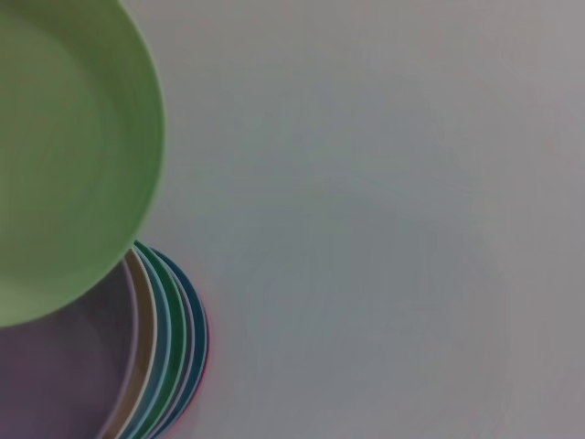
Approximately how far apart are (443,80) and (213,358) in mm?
354

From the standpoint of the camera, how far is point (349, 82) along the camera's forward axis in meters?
0.57

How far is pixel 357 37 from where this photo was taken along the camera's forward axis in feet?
1.91

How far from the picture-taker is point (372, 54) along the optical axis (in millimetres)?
575

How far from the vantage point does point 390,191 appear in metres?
0.54

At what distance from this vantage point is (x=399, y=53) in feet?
1.87

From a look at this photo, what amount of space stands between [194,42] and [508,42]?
32.8cm

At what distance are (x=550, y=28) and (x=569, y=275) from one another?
0.25 m

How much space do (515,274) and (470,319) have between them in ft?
0.19

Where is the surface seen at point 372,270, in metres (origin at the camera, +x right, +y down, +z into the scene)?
(0.070, 0.047, 0.522)

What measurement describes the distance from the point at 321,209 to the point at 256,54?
0.615ft

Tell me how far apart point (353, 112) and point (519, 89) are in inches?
6.35

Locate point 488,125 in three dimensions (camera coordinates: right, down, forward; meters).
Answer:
(0.183, -0.092, 0.539)

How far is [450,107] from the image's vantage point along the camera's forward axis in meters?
0.55

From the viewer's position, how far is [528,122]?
0.53 meters

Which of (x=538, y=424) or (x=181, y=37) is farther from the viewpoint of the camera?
(x=181, y=37)

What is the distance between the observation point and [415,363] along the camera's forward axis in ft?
1.63

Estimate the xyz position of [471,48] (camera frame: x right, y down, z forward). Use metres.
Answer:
(0.173, -0.174, 0.561)

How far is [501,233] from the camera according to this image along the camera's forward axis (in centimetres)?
51.3
